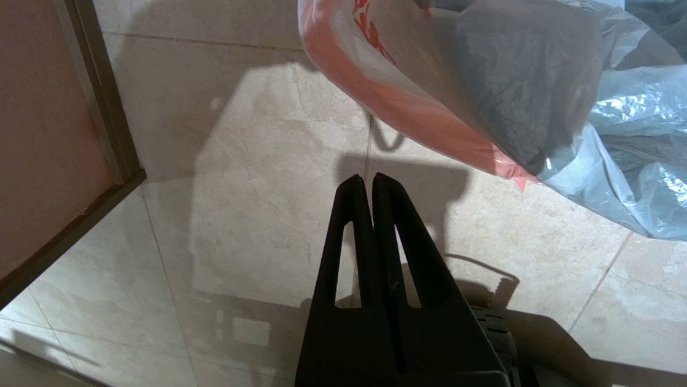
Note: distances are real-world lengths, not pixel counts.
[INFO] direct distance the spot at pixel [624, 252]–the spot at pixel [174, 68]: 56.0 centimetres
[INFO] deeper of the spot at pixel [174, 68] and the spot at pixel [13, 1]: the spot at pixel [174, 68]
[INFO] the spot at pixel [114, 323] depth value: 74.8 centimetres
